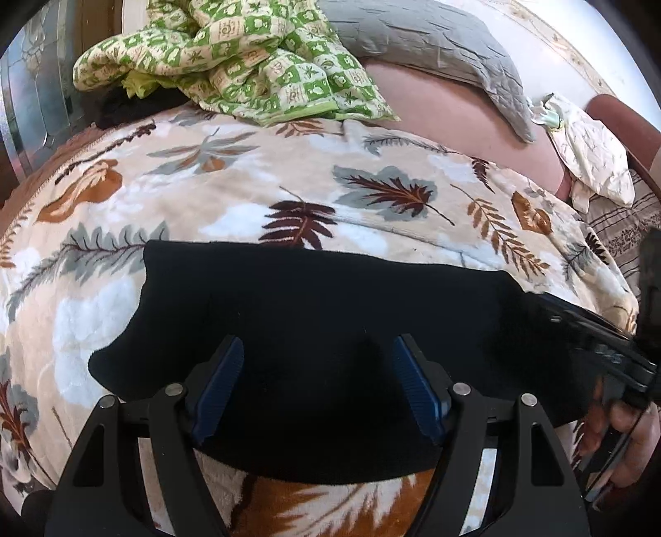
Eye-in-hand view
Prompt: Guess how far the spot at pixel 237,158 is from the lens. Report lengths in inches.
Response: 10.7 inches or so.

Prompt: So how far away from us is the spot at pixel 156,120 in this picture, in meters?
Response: 0.349 meters.

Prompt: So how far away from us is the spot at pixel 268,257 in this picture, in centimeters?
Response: It's about 16.2 centimeters away.

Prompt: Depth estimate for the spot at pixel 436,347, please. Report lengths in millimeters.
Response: About 142 millimeters from the camera.

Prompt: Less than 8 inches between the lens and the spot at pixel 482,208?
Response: no

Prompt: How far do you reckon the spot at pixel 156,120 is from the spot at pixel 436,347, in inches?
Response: Looks like 21.5 inches.

